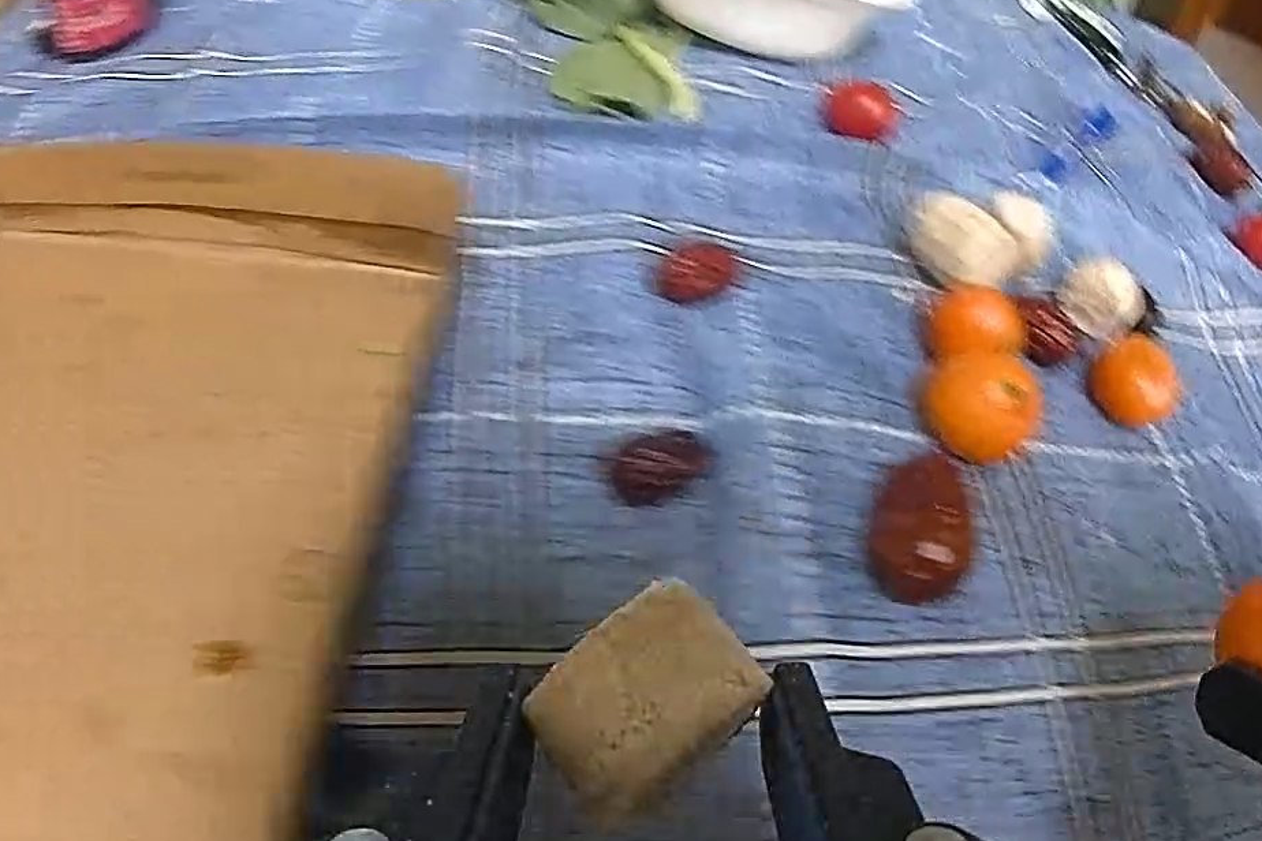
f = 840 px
Query: is the tan cube over 10 mm wide
(yes/no)
Result: Yes
Query: closer one? the cardboard tray / the tan cube
Result: The tan cube
Query: Camera distance of the white bowl?
Result: 339 mm
